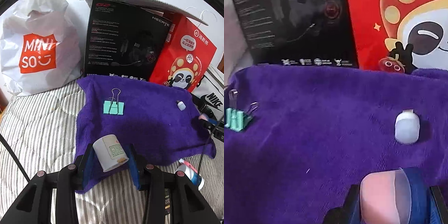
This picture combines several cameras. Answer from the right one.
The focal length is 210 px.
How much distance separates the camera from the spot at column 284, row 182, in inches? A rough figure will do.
8in.
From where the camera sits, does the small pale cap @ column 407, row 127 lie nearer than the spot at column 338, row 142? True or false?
True.
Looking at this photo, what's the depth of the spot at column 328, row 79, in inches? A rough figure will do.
10in.
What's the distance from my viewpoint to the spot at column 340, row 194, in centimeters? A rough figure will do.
17cm.
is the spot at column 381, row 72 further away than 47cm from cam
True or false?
False.
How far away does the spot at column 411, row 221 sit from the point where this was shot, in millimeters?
93mm.
